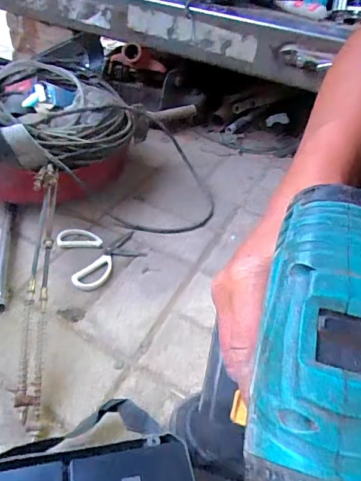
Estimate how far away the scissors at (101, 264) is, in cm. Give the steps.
Edges: (56, 237), (146, 255)
Actual span across the line of sight ≈ 14.9 cm
Span in the image = √((146 − 56)² + (255 − 237)²) = 92 px
Focal length ≈ 410 px
Distance from the camera = focal length × actual span / span in the image = 410 × 14.9 / 92 = 66.4 cm
